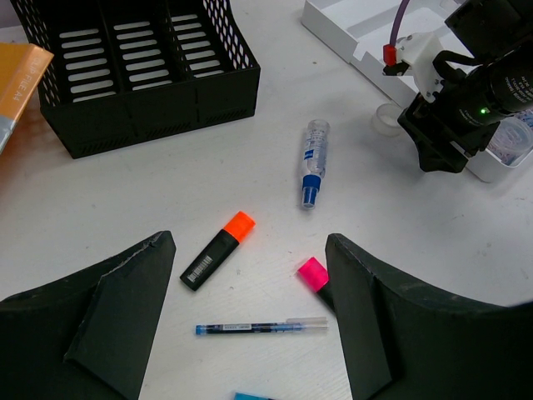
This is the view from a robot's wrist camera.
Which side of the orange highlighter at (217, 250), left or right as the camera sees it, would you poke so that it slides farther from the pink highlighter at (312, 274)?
right

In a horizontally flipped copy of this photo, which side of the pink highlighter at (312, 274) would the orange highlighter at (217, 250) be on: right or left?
right

